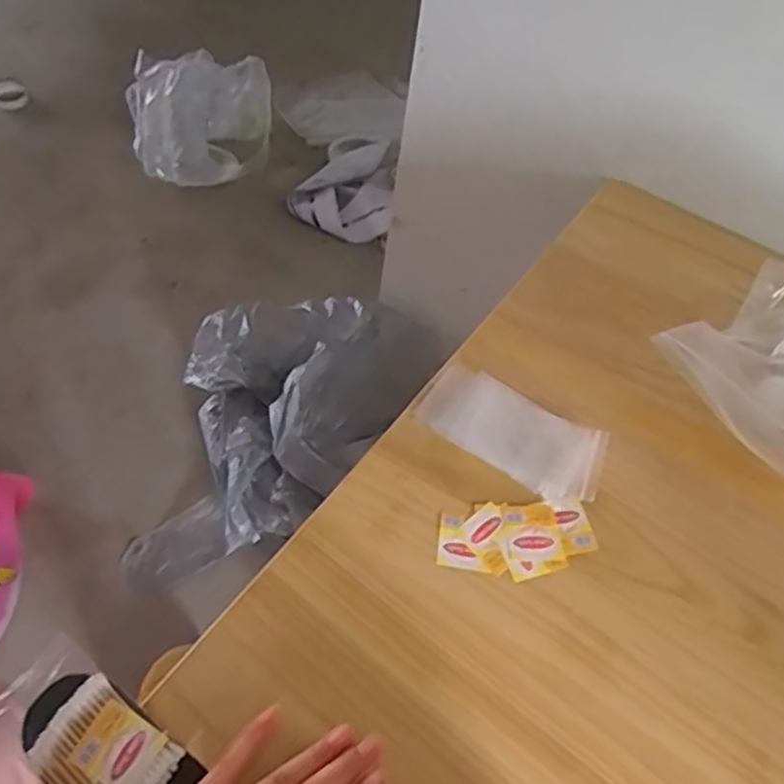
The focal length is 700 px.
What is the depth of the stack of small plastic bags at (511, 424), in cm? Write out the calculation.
Endpoints: (426, 393), (598, 479)
Physical size ≈ 15.1 cm
Size in pixels = √((598 - 426)² + (479 - 393)²) = 192 px
Depth = focal length · physical size / size in pixels = 700 · 15.1 / 192 = 55.1 cm
